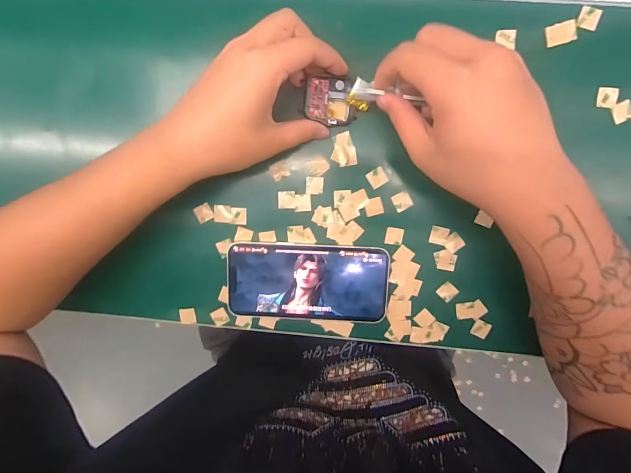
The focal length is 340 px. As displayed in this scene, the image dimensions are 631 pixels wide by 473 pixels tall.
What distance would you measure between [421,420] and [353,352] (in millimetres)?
85

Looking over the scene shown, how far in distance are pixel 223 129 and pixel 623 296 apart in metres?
0.285

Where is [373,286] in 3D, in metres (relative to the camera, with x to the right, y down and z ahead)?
(0.052, 0.045, 0.310)

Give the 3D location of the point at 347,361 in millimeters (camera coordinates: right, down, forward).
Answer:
(30, 119, 325)

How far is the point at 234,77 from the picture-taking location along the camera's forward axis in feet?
0.727

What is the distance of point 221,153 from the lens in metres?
0.239

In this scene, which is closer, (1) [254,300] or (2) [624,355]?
(2) [624,355]

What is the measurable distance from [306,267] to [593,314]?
0.212 m

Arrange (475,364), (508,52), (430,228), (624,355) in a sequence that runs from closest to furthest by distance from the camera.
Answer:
(508,52), (624,355), (430,228), (475,364)

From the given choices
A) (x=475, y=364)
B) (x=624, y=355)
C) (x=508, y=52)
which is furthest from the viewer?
(x=475, y=364)

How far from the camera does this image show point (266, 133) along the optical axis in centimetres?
24.9

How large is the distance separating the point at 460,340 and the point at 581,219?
0.525 ft

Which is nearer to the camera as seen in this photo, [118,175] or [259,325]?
[118,175]

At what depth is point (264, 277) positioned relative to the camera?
1.026 feet

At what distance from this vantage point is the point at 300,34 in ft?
0.823

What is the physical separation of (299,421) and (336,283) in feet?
0.376

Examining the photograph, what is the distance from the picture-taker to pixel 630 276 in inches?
8.74

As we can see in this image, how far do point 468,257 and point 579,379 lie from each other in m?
0.120

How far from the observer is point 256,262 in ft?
1.019

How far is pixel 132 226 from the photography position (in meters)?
0.282

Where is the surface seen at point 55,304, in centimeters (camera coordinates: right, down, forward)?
(-22.4, 5.8, 29.5)

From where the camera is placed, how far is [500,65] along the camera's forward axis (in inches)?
7.38

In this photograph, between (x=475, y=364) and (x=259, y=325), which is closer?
(x=259, y=325)
